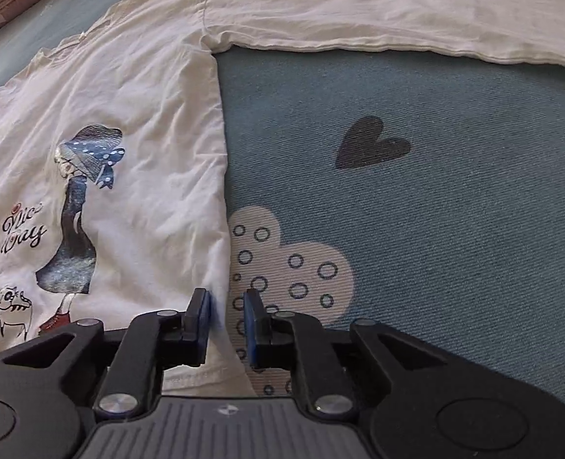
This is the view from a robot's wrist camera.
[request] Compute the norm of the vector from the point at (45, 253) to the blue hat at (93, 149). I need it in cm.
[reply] Around 9.5 cm.
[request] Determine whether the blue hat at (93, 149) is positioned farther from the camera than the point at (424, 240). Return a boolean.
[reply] True
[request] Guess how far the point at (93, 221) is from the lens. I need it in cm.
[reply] Around 22.9 cm.
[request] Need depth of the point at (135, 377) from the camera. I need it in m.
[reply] Around 0.063 m.
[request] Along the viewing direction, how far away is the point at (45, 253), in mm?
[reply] Around 235 mm.
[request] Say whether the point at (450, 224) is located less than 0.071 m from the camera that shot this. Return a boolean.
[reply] False
